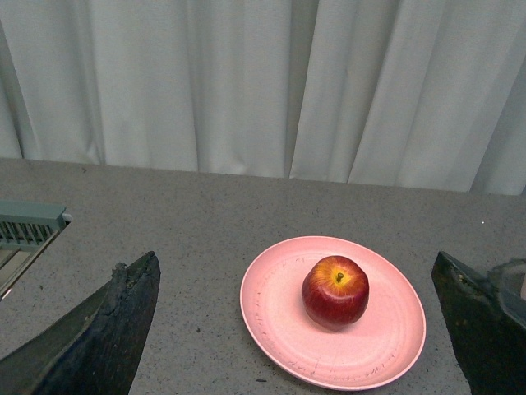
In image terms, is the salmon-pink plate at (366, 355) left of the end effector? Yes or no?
No.
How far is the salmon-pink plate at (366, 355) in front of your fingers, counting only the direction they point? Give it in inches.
Roughly 6.1 in.
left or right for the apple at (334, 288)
Right.
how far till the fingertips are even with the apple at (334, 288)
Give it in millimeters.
Roughly 192 mm.
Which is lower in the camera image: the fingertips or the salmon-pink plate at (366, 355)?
The salmon-pink plate at (366, 355).
